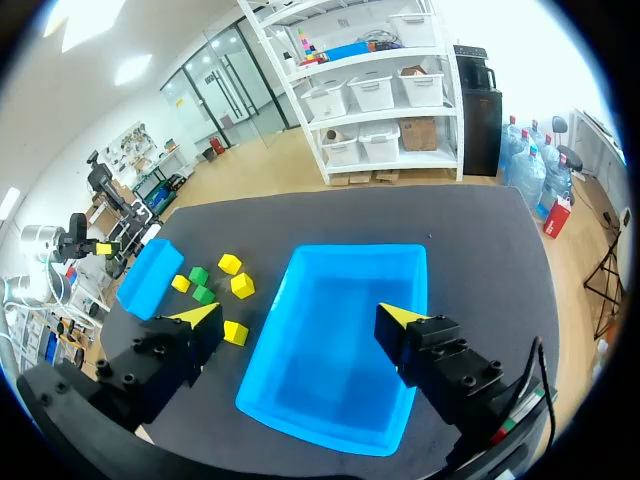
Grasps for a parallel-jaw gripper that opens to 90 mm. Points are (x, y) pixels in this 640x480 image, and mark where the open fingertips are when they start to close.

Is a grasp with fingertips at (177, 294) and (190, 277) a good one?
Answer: Yes

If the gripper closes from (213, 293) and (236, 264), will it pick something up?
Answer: No

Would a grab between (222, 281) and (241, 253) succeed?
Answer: Yes

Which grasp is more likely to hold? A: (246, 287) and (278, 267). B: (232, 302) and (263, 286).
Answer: B

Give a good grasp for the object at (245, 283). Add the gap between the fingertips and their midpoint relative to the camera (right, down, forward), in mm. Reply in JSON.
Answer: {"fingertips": [[244, 307], [248, 272]], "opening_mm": 75, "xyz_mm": [-110, 101, 363]}

